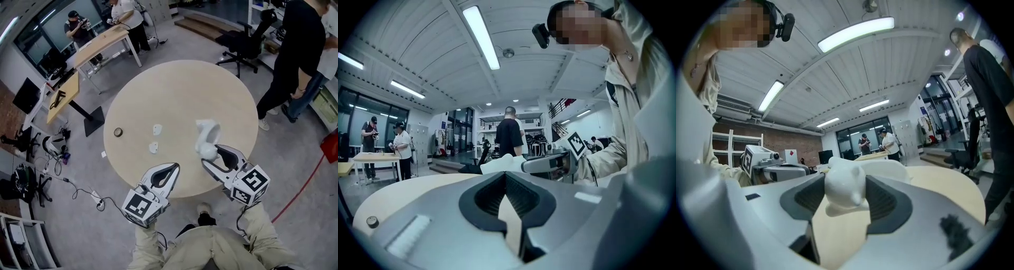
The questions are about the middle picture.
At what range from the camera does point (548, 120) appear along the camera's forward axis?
222.5 centimetres

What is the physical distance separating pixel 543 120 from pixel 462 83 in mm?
2786

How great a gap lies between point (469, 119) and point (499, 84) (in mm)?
3691

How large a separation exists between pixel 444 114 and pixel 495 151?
4422mm

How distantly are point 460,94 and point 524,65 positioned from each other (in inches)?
94.64

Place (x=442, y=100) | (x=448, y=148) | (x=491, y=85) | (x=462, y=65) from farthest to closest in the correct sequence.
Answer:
(x=448, y=148)
(x=442, y=100)
(x=491, y=85)
(x=462, y=65)

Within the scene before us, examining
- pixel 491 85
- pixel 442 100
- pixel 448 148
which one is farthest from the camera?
pixel 448 148

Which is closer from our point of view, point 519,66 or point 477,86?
point 519,66

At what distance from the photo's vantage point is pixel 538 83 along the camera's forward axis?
2.233 meters

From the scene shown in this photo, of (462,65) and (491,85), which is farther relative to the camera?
(491,85)

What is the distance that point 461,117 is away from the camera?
4945mm

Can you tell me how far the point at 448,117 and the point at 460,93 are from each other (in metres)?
2.792

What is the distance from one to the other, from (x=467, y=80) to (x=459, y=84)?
373 millimetres

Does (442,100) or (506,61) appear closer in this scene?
(506,61)

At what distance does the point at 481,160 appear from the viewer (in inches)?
64.52

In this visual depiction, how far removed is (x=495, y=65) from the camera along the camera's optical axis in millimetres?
1280

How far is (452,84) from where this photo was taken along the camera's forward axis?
200.4 centimetres

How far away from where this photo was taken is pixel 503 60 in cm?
146.5

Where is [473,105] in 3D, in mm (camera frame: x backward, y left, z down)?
(-3102, 1406, -1226)

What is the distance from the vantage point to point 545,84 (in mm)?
2290

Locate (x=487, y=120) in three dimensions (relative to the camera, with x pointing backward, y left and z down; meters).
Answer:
(-2.585, 0.638, -0.476)

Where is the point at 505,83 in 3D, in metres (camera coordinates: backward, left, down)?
(-2.305, 0.039, -1.630)

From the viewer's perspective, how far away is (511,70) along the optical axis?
5.816 feet
